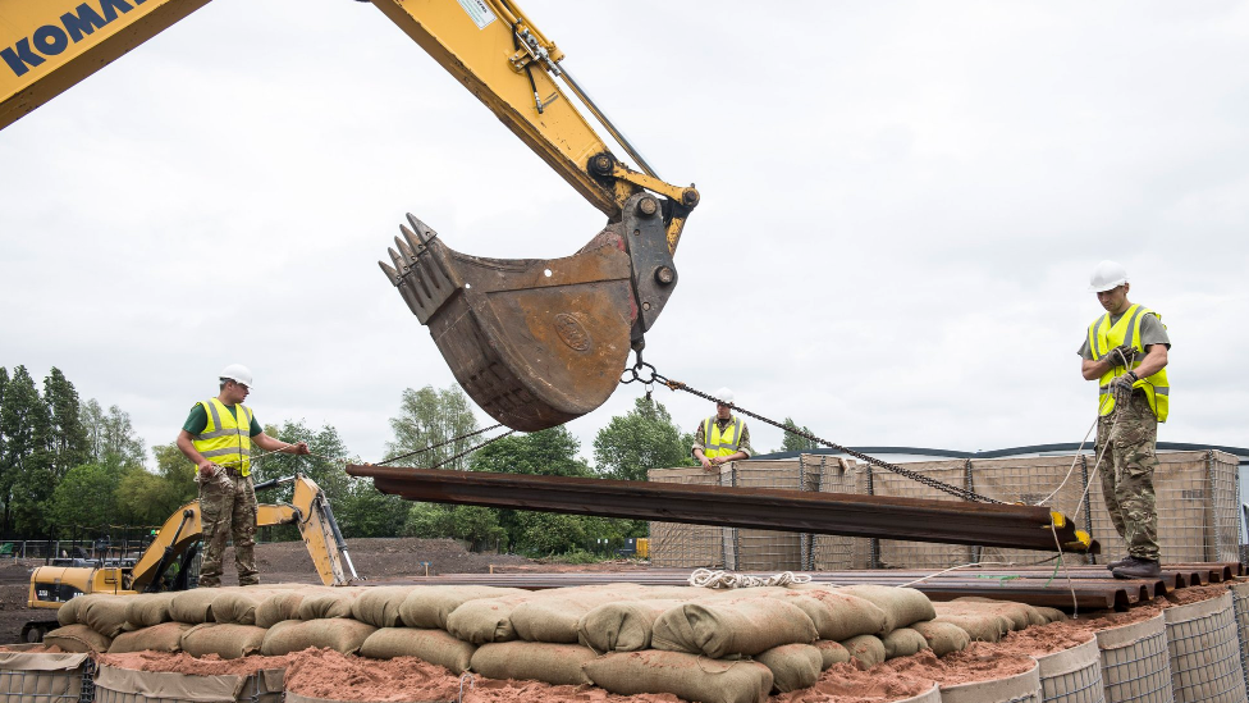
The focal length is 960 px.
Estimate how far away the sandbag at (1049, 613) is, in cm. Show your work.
Endpoints: (1033, 608), (1068, 619)
True size ~ 18.3 cm
Size in the image = sqrt((1068 - 1033)**2 + (619 - 608)**2) = 37 px
Distance from the camera = focal length * true size / size in the image = 960 * 18.3 / 37 = 474.8 cm
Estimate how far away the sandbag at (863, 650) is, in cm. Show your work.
Endpoints: (850, 656), (883, 643)
True size ~ 12.9 cm
Size in the image = sqrt((883 - 850)**2 + (656 - 643)**2) = 35 px
Distance from the camera = focal length * true size / size in the image = 960 * 12.9 / 35 = 353.8 cm
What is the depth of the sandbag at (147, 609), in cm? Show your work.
Endpoints: (127, 605), (176, 595)
True size ~ 25.2 cm
Size in the image = sqrt((176 - 127)**2 + (605 - 595)**2) = 50 px
Distance from the camera = focal length * true size / size in the image = 960 * 25.2 / 50 = 483.8 cm
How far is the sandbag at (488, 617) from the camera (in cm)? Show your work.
Endpoints: (448, 615), (524, 601)
True size ~ 28.5 cm
Size in the image = sqrt((524 - 448)**2 + (615 - 601)**2) = 77 px
Distance from the camera = focal length * true size / size in the image = 960 * 28.5 / 77 = 355.3 cm
